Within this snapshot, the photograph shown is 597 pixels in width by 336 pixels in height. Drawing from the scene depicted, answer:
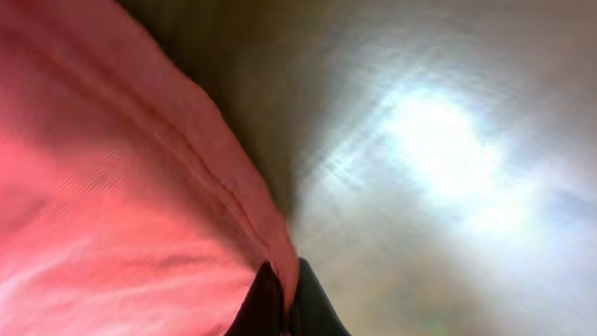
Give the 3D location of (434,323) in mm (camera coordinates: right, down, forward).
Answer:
(60, 69, 151)

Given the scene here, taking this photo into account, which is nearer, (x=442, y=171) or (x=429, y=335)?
(x=442, y=171)

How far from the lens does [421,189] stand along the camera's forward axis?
101 mm

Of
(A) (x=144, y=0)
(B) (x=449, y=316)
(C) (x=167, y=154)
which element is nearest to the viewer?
(A) (x=144, y=0)

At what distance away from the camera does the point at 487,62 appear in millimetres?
78

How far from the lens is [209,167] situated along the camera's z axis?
3.55 inches

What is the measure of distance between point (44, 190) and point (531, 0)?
0.415 feet

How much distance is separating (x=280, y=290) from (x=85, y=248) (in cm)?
7.2

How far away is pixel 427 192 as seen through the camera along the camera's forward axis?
0.335 feet

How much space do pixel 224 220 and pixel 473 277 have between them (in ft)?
0.322

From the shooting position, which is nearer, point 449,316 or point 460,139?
point 460,139

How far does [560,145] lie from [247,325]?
3.68 inches

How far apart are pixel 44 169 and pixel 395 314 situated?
139 mm

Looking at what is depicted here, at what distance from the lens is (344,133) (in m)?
0.088

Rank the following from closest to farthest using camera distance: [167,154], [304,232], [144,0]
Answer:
[144,0] < [167,154] < [304,232]

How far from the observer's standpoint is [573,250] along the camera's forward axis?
0.122m

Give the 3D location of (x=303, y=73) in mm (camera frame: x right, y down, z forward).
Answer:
(1, -22, 78)

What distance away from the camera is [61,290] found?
119 millimetres

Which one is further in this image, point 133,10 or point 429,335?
point 429,335

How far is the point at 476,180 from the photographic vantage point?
0.328 feet

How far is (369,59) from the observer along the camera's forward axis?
0.076 m

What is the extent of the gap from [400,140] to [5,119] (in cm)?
9.9

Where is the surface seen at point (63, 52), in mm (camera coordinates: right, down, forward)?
(-53, -26, 72)
